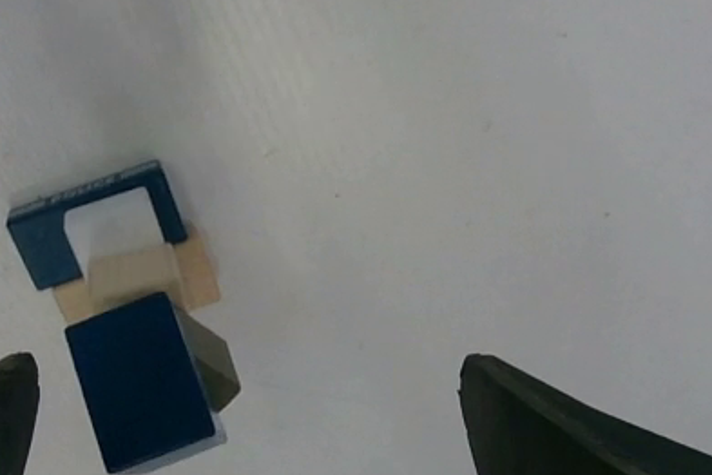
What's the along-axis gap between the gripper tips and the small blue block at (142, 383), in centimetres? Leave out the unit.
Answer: 1.3
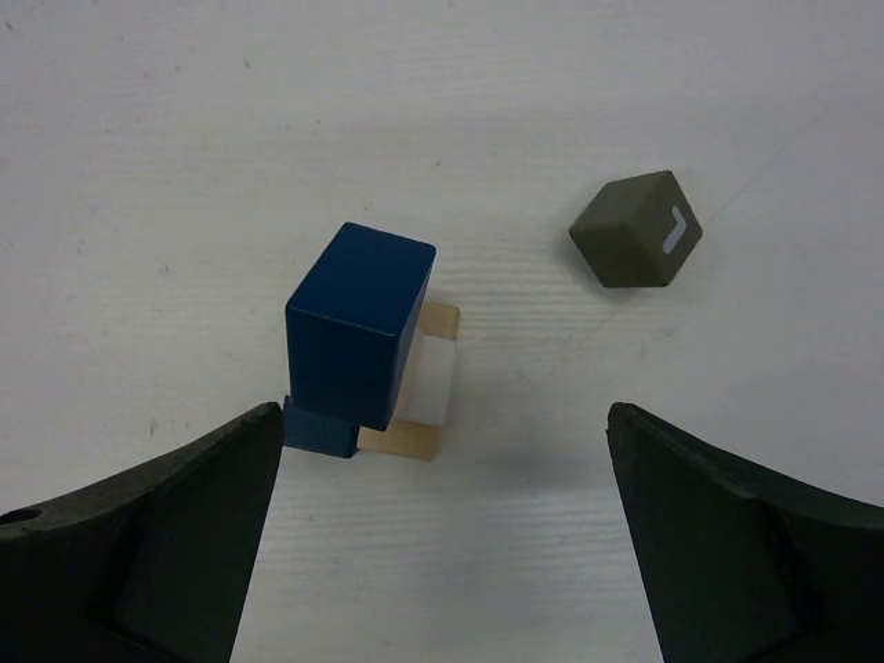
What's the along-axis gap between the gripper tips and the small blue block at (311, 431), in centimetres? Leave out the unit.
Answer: 2.2
